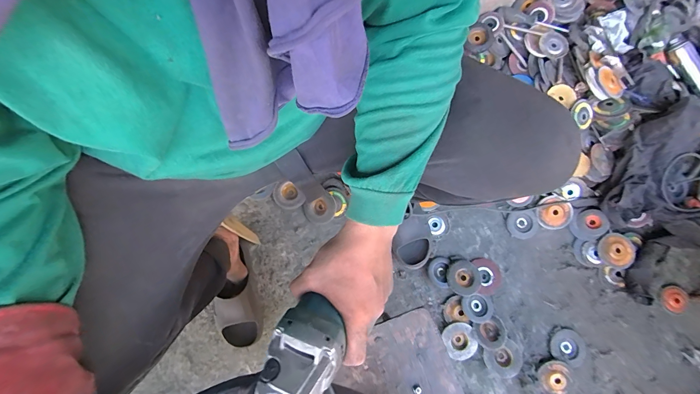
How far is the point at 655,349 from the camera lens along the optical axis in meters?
0.827

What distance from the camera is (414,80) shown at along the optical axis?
0.285 m

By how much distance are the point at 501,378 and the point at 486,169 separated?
2.406 feet

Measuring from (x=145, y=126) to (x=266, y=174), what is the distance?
166 mm

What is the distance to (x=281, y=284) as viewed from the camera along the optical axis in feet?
2.834

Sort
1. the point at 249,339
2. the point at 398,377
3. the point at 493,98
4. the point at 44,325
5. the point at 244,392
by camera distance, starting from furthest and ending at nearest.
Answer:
the point at 249,339
the point at 398,377
the point at 493,98
the point at 244,392
the point at 44,325

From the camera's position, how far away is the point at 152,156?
0.253 m

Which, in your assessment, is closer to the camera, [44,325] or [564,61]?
[44,325]

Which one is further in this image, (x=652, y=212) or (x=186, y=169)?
(x=652, y=212)

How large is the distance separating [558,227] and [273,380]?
0.927 m

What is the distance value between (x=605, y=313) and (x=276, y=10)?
3.619ft

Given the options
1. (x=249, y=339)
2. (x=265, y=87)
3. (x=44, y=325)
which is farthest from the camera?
(x=249, y=339)

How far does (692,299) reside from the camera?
2.796ft

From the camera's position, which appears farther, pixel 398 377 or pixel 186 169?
pixel 398 377

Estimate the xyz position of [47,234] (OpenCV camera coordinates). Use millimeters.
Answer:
(-267, 33, 270)

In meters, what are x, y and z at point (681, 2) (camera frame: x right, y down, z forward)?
(1.072, -0.627, 0.986)

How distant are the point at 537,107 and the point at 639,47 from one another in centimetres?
94.6

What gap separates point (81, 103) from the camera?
199mm

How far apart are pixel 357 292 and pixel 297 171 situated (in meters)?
0.173

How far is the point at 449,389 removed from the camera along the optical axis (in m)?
0.419

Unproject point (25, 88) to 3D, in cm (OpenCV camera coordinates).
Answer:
(-19.1, -6.4, 18.0)

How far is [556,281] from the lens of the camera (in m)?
0.872

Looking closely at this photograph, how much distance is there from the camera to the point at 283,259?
0.877 m
